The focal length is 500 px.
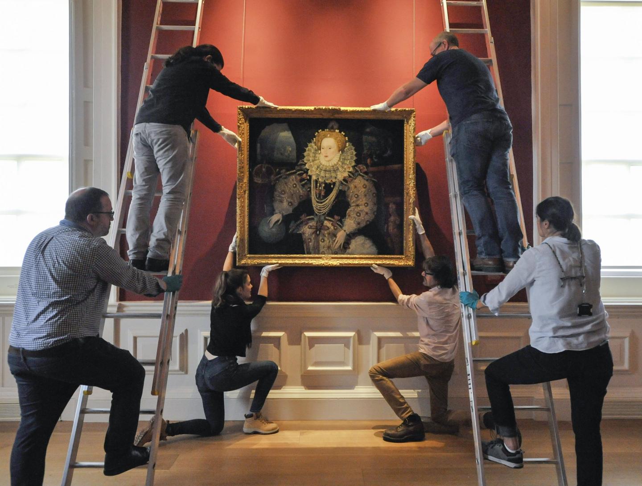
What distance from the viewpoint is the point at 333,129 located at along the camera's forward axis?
11.8 ft

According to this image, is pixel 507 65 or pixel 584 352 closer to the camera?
pixel 584 352

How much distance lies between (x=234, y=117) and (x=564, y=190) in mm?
2453

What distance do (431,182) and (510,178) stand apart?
0.62 metres

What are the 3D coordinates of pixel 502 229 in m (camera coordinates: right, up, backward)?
(0.98, 0.07, -2.68)

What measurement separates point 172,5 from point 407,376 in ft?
10.3

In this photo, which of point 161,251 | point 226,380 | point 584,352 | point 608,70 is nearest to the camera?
point 584,352

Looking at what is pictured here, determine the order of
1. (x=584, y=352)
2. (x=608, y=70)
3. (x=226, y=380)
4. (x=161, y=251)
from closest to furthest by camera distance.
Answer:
(x=584, y=352)
(x=161, y=251)
(x=226, y=380)
(x=608, y=70)

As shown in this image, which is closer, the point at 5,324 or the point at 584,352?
the point at 584,352

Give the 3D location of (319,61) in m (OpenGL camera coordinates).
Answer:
(-0.01, 1.34, -3.68)

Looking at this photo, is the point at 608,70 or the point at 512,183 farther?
the point at 608,70

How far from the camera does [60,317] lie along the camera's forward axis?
82.3 inches

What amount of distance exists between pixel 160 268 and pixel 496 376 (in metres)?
1.78

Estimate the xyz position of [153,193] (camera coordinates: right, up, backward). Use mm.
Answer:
(-933, 277, -2779)

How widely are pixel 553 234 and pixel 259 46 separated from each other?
2.50 meters

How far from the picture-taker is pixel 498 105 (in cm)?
279

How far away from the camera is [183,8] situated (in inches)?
144

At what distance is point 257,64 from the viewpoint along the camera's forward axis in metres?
3.67

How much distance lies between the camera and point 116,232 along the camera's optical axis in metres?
2.81

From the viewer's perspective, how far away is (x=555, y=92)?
3.61m

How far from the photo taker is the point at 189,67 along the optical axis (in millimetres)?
2812

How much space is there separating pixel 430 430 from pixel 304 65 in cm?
272

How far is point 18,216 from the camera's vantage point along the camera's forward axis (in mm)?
3850
